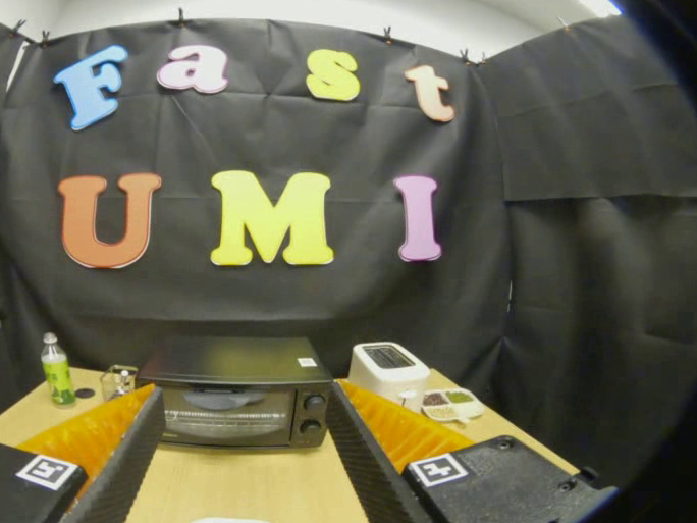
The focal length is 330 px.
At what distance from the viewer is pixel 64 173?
0.71 metres

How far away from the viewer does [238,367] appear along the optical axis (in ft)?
1.69

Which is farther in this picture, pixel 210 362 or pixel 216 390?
pixel 210 362

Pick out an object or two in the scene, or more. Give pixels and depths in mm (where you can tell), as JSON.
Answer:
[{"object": "small clear jar", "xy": [117, 382]}, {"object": "black toaster oven", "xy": [237, 396], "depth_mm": 453}, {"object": "green bottle", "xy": [57, 371], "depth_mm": 452}, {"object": "wooden table", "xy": [248, 494], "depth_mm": 380}, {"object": "white toaster", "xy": [390, 368], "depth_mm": 622}]

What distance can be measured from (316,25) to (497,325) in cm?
150.2

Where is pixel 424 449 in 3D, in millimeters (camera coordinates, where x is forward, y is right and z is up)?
(91, 30, -67)

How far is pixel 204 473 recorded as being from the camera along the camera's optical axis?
0.41 metres

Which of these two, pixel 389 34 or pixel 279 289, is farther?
pixel 389 34

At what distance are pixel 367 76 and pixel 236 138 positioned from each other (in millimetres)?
596

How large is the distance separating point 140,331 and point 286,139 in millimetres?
805

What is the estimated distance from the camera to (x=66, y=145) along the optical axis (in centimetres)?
70.8

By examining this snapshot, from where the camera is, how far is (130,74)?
0.79 m

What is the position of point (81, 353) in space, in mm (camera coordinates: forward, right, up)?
(698, -746, -314)

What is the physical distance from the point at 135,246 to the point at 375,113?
94.9cm

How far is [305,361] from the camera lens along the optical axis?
579 millimetres

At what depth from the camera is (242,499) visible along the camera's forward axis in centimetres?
36.7

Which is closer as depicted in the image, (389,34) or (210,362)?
(210,362)

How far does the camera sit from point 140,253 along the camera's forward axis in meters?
0.78
